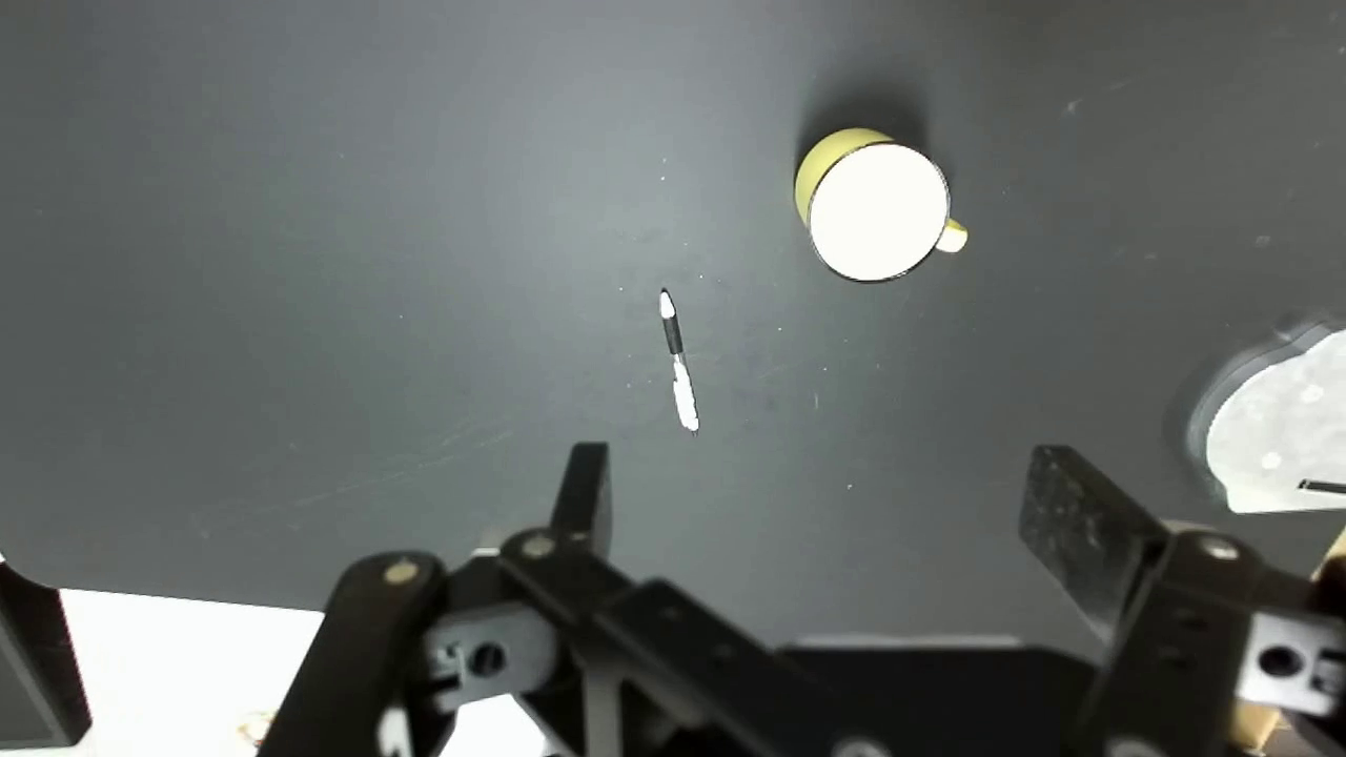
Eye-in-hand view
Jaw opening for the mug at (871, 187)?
3.7 inches.
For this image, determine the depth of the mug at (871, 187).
20.1 inches.
